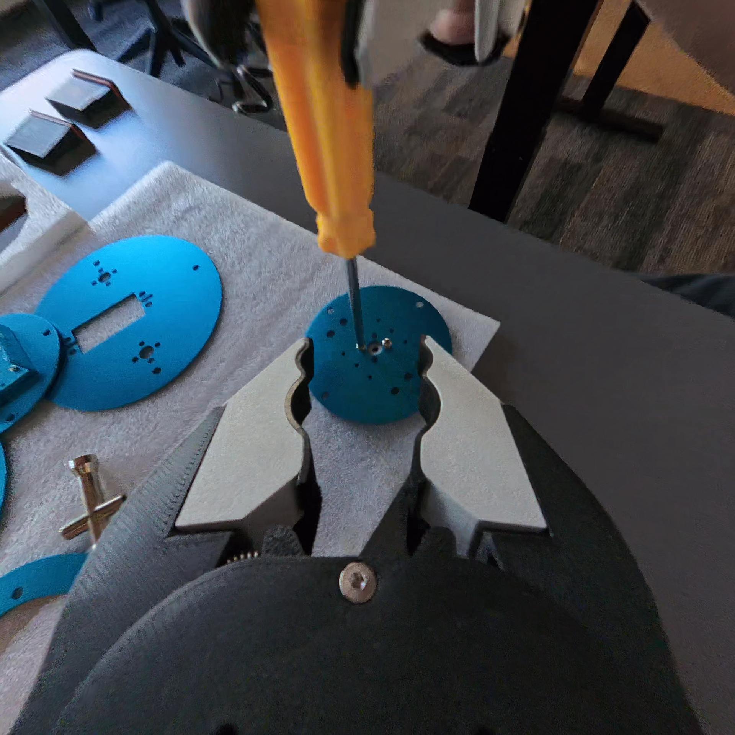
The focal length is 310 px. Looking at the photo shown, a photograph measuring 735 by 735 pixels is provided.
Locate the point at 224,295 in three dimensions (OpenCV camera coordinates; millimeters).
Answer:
(-88, -44, 190)

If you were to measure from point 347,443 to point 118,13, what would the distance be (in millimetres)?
3106

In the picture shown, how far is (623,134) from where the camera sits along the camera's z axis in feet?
3.957

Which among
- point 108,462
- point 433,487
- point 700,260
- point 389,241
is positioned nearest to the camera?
point 433,487

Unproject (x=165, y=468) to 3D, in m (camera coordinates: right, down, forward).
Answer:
(-0.049, 0.024, 0.074)

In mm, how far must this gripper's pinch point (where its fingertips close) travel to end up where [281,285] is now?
74

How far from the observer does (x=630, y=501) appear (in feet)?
0.447

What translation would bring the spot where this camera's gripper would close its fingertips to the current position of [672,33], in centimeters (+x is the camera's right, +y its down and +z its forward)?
(17.4, -17.6, 2.3)

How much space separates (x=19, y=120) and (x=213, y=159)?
211 millimetres

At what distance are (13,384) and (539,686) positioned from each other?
0.841ft

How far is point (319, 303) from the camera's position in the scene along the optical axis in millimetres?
183

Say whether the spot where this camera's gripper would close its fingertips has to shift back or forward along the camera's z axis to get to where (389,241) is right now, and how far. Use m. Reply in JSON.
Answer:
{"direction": "forward", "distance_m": 0.046}

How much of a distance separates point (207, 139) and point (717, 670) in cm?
42.1

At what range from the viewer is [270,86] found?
138.5cm

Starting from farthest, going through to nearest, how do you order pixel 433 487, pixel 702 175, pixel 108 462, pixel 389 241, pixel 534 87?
pixel 702 175
pixel 534 87
pixel 389 241
pixel 108 462
pixel 433 487

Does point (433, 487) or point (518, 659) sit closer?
point (518, 659)

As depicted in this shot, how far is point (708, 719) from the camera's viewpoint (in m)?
0.110

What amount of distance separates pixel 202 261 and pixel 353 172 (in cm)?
17.2

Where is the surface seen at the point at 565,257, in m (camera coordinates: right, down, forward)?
(0.119, -0.066, 0.185)

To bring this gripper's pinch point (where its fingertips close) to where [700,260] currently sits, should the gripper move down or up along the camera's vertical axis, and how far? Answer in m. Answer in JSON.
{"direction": "up", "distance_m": 0.327}

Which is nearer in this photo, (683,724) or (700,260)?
(683,724)

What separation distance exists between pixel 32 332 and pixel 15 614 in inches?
5.76

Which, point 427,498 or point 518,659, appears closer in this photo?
point 518,659

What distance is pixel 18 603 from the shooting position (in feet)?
0.439

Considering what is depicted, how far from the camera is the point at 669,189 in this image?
1093 millimetres

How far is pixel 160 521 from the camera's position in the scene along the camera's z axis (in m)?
0.063

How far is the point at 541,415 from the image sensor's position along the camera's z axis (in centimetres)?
15.2
